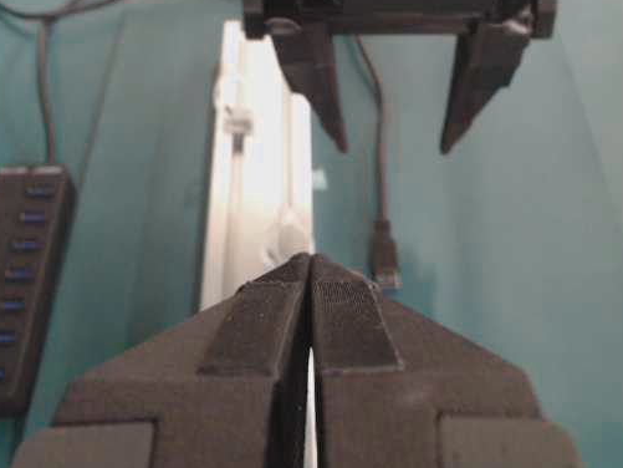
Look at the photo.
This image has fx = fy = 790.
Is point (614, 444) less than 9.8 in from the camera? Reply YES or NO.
NO
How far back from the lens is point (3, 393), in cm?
Approximately 39.8 cm.
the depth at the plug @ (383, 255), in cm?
About 46.5 cm.
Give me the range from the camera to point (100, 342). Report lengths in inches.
I'd estimate 17.0 in.
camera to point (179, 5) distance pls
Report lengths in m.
Its depth is about 0.626 m.
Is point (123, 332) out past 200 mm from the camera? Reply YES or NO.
YES
